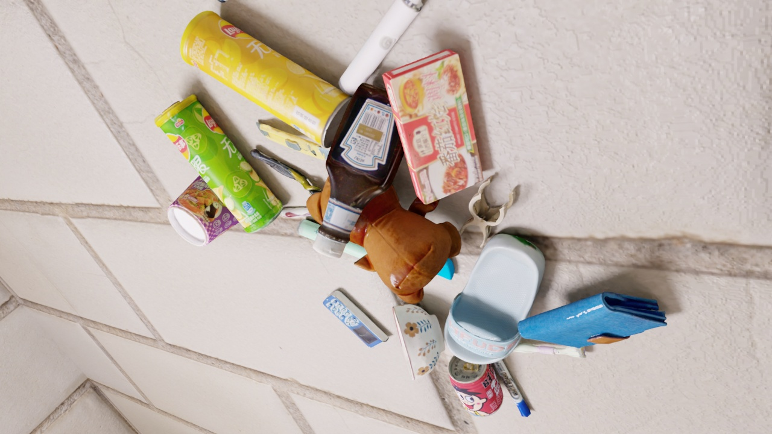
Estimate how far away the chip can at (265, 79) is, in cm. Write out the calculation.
Edge pixels: (186, 28), (340, 122)
Real size across the view ≈ 21.8 cm
Apparent size = √((340 − 186)² + (122 − 28)²) = 180 px
Focal length ≈ 550 px
Distance from the camera = focal length × real size ÷ apparent size = 550 × 21.8 ÷ 180 = 66.6 cm
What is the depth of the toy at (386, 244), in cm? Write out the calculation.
Edge pixels: (326, 179), (440, 269)
Real size across the view ≈ 18.2 cm
Apparent size = √((440 − 326)² + (269 − 179)²) = 145 px
Distance from the camera = focal length × real size ÷ apparent size = 550 × 18.2 ÷ 145 = 69.0 cm
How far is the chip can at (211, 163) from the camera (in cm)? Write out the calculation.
Edge pixels: (171, 105), (270, 222)
Real size across the view ≈ 23.2 cm
Apparent size = √((270 − 171)² + (222 − 105)²) = 153 px
Distance from the camera = focal length × real size ÷ apparent size = 550 × 23.2 ÷ 153 = 83.4 cm
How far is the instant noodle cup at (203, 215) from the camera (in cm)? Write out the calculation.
Edge pixels: (180, 194), (217, 237)
Real size across the view ≈ 9.2 cm
Apparent size = √((217 − 180)² + (237 − 194)²) = 57 px
Distance from the camera = focal length × real size ÷ apparent size = 550 × 9.2 ÷ 57 = 88.8 cm
